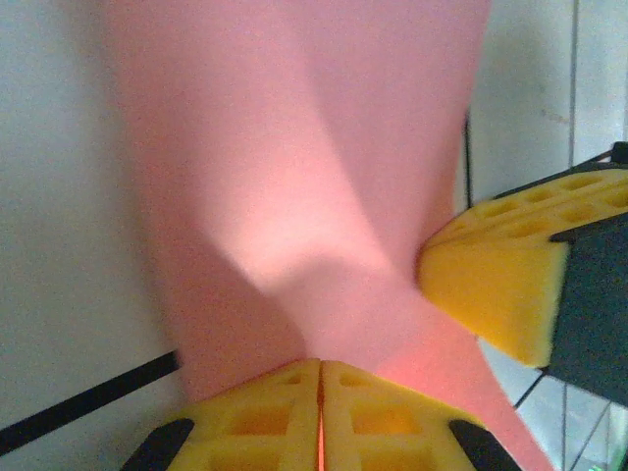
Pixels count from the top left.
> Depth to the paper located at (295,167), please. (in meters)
0.085 m
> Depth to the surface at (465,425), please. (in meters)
0.062 m
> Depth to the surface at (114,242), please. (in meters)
0.063 m
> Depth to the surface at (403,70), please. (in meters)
0.104 m
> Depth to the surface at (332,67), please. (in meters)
0.088 m
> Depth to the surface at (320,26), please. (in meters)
0.085 m
